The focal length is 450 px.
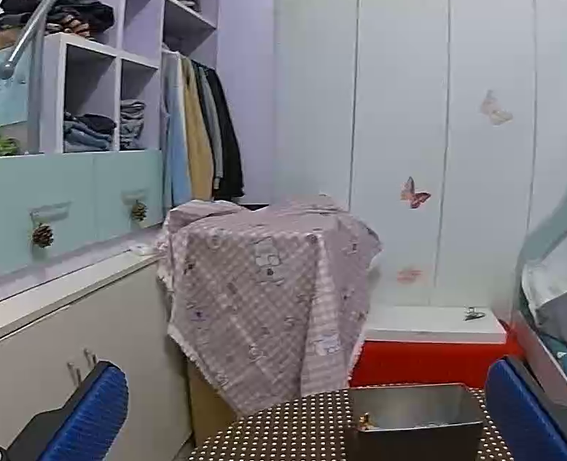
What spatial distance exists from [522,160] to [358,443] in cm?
163.7

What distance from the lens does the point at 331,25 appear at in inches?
69.22

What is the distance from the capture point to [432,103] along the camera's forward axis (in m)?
1.730

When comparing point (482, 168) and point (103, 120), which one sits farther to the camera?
point (482, 168)

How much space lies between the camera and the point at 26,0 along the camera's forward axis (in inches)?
36.48

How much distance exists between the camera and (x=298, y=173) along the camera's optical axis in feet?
6.215

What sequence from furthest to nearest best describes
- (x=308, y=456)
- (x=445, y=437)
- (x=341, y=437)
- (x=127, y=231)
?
(x=127, y=231) → (x=341, y=437) → (x=308, y=456) → (x=445, y=437)

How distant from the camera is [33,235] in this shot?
841mm

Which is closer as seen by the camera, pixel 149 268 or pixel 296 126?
pixel 149 268

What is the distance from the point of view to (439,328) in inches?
63.79

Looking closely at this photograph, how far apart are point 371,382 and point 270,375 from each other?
54.4cm

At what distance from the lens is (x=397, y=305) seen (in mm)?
1890

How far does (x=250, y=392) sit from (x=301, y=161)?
39.37 inches

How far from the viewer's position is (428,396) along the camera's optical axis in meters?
0.503

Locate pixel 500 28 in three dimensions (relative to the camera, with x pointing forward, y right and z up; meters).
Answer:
(1.604, 0.902, 0.860)

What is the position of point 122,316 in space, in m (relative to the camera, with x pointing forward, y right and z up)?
(1.050, -0.398, -0.209)

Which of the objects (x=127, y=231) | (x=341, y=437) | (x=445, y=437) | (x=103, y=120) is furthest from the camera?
(x=127, y=231)

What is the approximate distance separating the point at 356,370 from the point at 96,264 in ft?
3.337

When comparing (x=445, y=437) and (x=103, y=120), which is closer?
(x=445, y=437)

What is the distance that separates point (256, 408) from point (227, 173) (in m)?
0.881

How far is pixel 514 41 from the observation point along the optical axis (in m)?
1.600

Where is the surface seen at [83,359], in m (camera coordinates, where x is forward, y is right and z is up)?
(0.889, -0.440, -0.278)

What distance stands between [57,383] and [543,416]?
0.925 m
